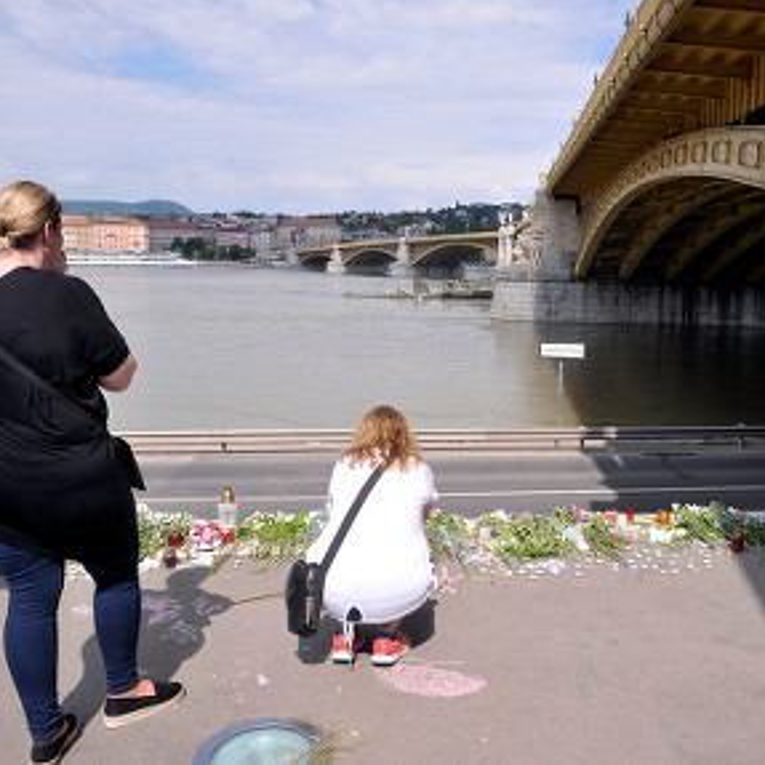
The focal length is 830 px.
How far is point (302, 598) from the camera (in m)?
3.104
